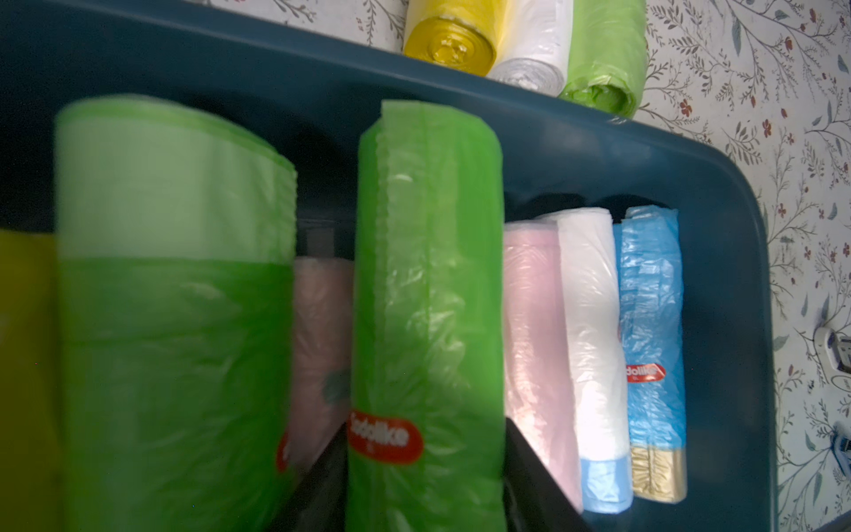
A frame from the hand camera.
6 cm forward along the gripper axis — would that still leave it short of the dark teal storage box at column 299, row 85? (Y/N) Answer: N.
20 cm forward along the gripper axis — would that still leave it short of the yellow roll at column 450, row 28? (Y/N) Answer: N.
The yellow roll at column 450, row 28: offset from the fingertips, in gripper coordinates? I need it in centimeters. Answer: 1.2 to the right, 11.7 up and 10.4 forward
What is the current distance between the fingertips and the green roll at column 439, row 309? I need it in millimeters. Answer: 52
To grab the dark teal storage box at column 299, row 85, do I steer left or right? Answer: left
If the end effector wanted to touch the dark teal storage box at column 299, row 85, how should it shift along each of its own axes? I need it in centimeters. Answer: 3.6 to the left, 9.2 up and 3.7 forward
